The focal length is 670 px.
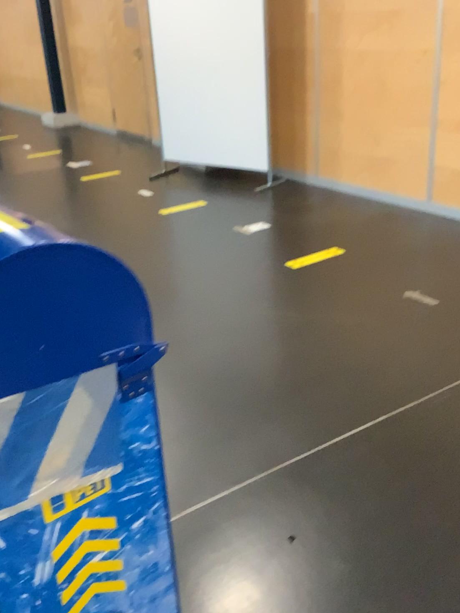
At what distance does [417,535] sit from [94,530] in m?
1.07

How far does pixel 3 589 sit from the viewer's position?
1.16 metres

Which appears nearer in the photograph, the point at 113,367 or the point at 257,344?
the point at 113,367

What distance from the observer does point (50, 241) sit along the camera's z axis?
3.45 ft

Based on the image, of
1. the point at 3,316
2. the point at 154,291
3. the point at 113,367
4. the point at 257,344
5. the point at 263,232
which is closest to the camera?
the point at 3,316

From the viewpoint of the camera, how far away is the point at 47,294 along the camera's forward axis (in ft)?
3.26

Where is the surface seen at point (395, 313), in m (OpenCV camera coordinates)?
(0.80, 0.03, 3.27)

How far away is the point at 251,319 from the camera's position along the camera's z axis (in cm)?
328

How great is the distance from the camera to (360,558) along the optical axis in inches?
73.0

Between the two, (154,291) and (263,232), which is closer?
(154,291)

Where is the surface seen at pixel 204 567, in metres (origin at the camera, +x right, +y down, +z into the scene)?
(-0.07, 0.71, 1.84)

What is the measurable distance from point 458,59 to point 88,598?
13.0 feet

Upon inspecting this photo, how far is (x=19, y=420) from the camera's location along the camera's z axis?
1.05m

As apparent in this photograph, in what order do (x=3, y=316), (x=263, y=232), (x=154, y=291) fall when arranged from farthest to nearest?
(x=263, y=232), (x=154, y=291), (x=3, y=316)

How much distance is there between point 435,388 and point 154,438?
1.66 metres

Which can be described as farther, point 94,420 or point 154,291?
point 154,291

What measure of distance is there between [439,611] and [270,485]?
64cm

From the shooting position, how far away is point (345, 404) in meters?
2.56

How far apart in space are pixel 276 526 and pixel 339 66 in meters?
3.92

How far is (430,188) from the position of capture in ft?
15.3

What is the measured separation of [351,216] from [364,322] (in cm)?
150

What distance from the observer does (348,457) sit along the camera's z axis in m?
2.27

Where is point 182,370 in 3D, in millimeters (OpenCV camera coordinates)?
(-202, 269, 2836)
